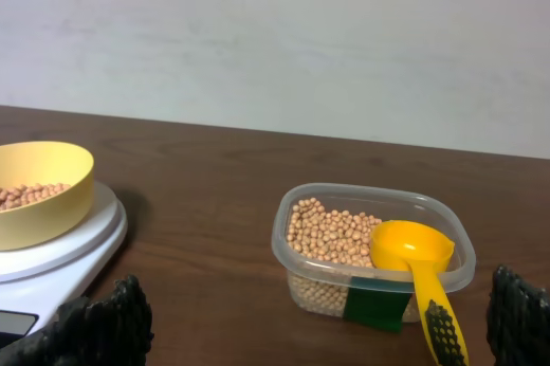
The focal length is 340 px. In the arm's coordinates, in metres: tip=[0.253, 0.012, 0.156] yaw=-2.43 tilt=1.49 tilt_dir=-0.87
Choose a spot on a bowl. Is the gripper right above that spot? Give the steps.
Bowl: at (23, 190)
Where the gripper would land: below the image
Error right in the image ≈ -0.267 m
Error up in the image ≈ 0.216 m
Image right, in the arm's axes = (cos(yaw), sin(yaw)) = (cos(-2.43), sin(-2.43)) = (-0.757, -0.653)
Image up, in the arm's axes = (-sin(yaw), cos(yaw)) = (0.653, -0.757)
Move = error right × image right + error up × image up = -0.267 × (-0.757, -0.653) + 0.216 × (0.653, -0.757) = (0.343, 0.011) m
Target = tip + move = (0.253, 0.012) + (0.343, 0.011) = (0.596, 0.023) m
Distance to move = √(0.343² + 0.011²) = 0.343 m
Lined up (within 0.02 m)? 0.343 ≥ 0.02, so no
